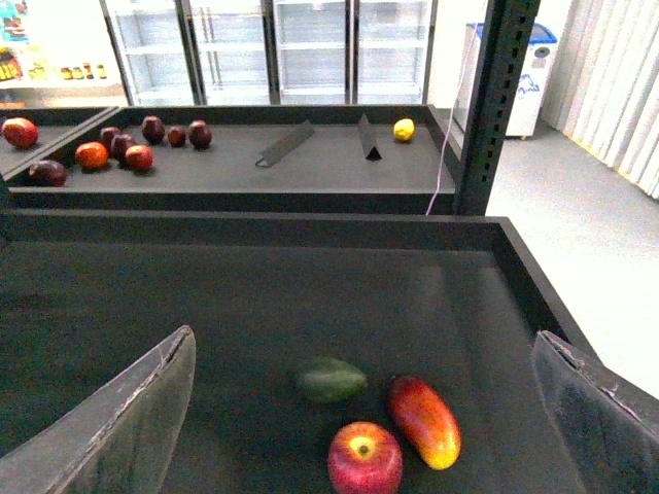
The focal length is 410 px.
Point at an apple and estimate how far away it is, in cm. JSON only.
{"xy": [362, 459], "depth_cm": 42.2}
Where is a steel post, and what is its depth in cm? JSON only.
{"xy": [494, 102], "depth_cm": 70.8}
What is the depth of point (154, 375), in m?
0.079
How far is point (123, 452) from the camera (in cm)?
7.0
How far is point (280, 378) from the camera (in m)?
0.575
